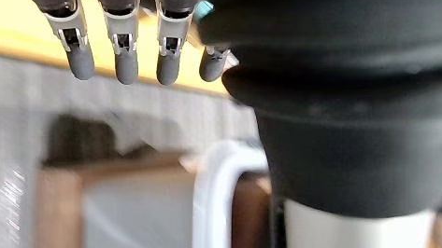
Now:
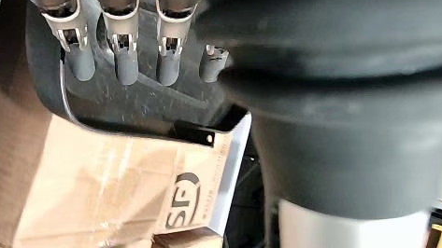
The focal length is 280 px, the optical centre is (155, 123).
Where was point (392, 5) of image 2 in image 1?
on the gripper
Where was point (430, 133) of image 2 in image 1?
on the gripper
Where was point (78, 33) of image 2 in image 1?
on the gripper
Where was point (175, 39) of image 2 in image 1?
on the gripper
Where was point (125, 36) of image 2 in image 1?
on the gripper
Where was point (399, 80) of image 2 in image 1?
on the gripper
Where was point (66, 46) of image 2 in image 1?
on the gripper
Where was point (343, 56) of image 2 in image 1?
on the gripper
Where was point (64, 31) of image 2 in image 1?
on the gripper
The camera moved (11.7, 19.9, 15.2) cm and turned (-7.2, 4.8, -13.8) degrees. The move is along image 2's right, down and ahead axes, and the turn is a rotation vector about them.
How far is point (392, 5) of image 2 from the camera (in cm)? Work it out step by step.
In image 1: it moves with the camera, so can't triangulate
Depth ≈ 3.9 cm
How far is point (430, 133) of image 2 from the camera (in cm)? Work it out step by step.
In image 1: it moves with the camera, so can't triangulate
Depth ≈ 4.3 cm
